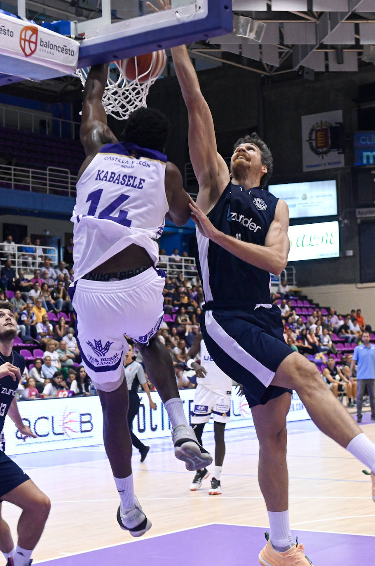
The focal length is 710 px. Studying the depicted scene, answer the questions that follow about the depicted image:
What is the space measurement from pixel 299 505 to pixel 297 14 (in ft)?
45.9

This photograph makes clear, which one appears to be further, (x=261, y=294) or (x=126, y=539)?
(x=126, y=539)

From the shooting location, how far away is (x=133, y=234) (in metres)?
3.58

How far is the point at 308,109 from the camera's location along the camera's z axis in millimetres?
27781

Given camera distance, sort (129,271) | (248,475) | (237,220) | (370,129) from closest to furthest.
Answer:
1. (129,271)
2. (237,220)
3. (248,475)
4. (370,129)

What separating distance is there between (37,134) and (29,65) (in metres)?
22.3

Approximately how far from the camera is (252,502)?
764 centimetres

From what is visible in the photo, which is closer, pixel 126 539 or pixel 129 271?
pixel 129 271

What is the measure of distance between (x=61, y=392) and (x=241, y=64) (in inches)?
644

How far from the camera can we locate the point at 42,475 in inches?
384

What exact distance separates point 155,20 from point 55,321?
1292cm

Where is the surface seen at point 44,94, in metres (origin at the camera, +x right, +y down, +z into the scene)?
(-5.81, -7.65, 28.67)

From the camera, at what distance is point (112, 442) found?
156 inches

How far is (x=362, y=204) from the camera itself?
2661 cm

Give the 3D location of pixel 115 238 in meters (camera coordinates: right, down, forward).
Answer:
(-0.37, -0.23, 3.57)

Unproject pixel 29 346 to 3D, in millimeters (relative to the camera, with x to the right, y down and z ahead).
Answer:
(-3314, 1323, 14773)

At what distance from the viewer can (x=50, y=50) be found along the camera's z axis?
12.8ft

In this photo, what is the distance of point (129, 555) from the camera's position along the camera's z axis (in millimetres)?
5570

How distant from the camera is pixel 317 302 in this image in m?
27.6

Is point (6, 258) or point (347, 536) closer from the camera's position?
point (347, 536)

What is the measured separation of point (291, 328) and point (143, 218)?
17524 millimetres

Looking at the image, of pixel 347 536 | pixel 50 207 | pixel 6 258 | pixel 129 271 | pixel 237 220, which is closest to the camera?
pixel 129 271

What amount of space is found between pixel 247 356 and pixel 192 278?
65.1ft
